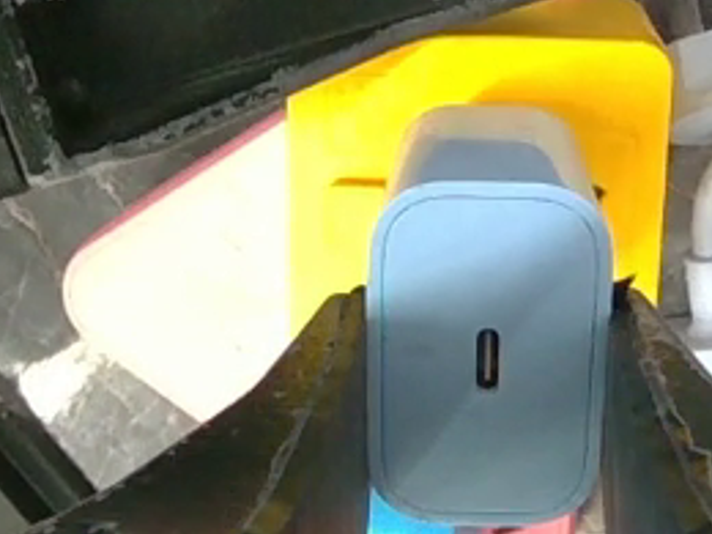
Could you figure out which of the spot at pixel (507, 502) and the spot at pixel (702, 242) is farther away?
spot at pixel (702, 242)
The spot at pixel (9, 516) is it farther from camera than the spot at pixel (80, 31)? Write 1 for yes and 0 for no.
1
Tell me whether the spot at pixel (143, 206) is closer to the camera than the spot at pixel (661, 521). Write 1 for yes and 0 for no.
0
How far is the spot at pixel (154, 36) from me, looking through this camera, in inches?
6.3
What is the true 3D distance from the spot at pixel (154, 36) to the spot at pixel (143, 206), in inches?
4.1
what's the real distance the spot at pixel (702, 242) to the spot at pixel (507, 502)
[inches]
4.9
